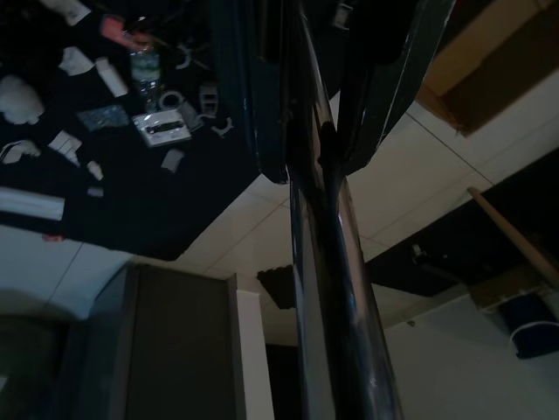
<question>20 inches: is the spot at <525, 26> farther than that from the camera? Write 1 for yes and 0 for no.</question>
<answer>1</answer>
<question>Which has the lower depth value, the spot at <362, 126> or the spot at <155, 122>?</question>
<answer>The spot at <362, 126> sits closer.</answer>
<question>I'd like the distance from the camera to the spot at <134, 55>.</question>
<answer>I'd estimate 30.1 inches.</answer>
<question>The spot at <314, 179> closer than 7.8 inches to the lens? Write 1 for yes and 0 for no.</question>
<answer>1</answer>
<question>From this vantage point, how far off is the spot at <452, 125>?</question>
<answer>Looks like 35.1 inches.</answer>
<question>Not the pixel distance, the real one: how far is the spot at <134, 55> from the spot at <157, 160>?</question>
<answer>Around 13.7 inches.</answer>
<question>Estimate the camera's range to the spot at <157, 160>.</question>
<answer>Roughly 41.4 inches from the viewpoint.</answer>
<question>Measure the spot at <525, 26> to the spot at <452, 125>, straight line.</question>
<answer>It's about 12.0 inches.</answer>
